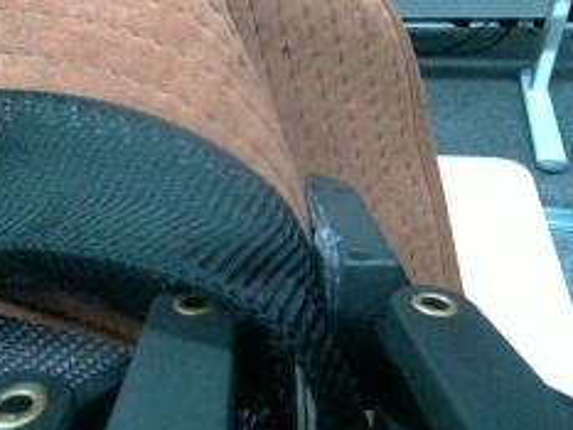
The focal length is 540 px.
**Say whether pixel [571, 362] is located less than 200 millimeters from the camera that shot this. Reply YES or NO.**
NO

**Quick check: how far is pixel [338, 296] from pixel [529, 303], in mm?**
342

**Is it pixel [156, 131] or pixel [529, 303] that's farther from the camera?**
pixel [529, 303]

**What's the depth to pixel [338, 296], in mm?**
77

**Which is the more faraway one, pixel [15, 323] or pixel [470, 129]?**
pixel [470, 129]

**What's the distance from my viewpoint to pixel [212, 244], in mm?**
74

